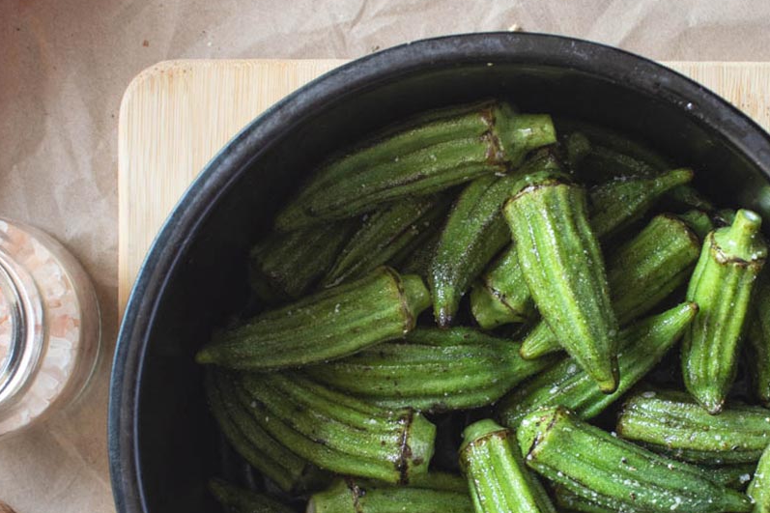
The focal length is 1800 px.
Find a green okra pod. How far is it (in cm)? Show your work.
Location: (418, 160)
Opposite edges: (276, 222), (549, 117)
Apparent size = √((549 - 276)² + (222 - 117)²) = 292 px
Actual size ≈ 9.3 cm
Depth = focal length · actual size / apparent size = 1800 · 9.3 / 292 = 57.3 cm
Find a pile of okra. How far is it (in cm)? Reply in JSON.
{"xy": [519, 413], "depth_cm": 59.3}
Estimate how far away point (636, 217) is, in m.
0.583
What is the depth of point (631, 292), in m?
0.586
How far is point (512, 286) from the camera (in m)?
0.587
